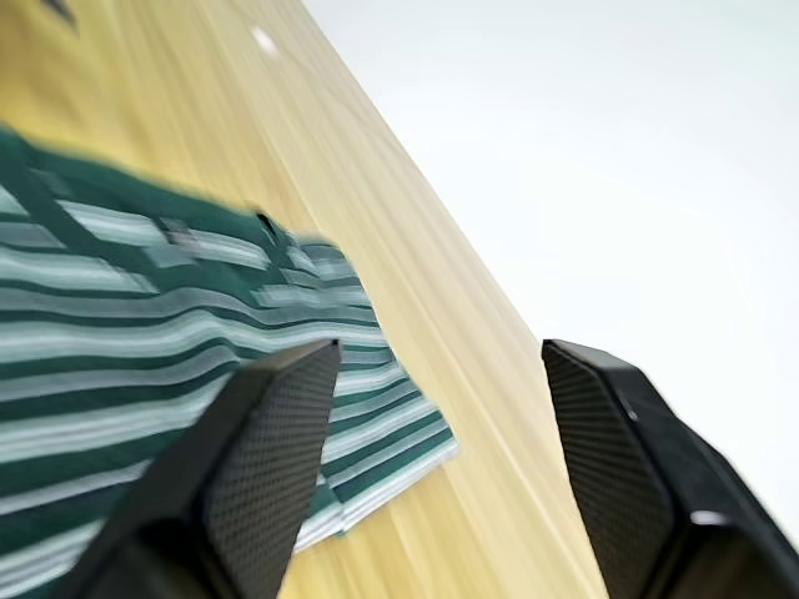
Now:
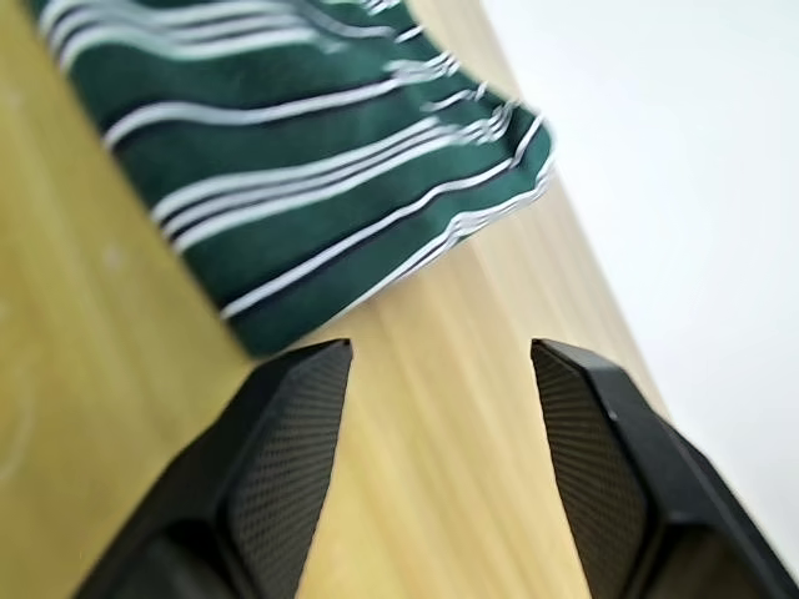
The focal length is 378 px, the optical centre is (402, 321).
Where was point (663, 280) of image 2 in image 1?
hidden
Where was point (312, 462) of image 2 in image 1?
on the gripper
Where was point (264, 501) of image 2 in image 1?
on the gripper
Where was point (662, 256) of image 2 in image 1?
hidden
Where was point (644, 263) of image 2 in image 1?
hidden
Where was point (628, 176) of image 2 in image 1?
[566, 325]
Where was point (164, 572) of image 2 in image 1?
on the gripper
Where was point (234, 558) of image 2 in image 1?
on the gripper
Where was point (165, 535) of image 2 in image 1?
on the gripper
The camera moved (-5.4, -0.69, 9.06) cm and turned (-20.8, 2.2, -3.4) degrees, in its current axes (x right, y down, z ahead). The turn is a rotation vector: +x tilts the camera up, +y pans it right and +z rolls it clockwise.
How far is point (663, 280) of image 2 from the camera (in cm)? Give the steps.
Match in image 1: hidden, so can't triangulate
Depth by eye ≈ 55.0 cm
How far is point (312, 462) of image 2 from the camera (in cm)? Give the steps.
Match in image 1: it moves with the camera, so can't triangulate
Depth by eye ≈ 7.7 cm
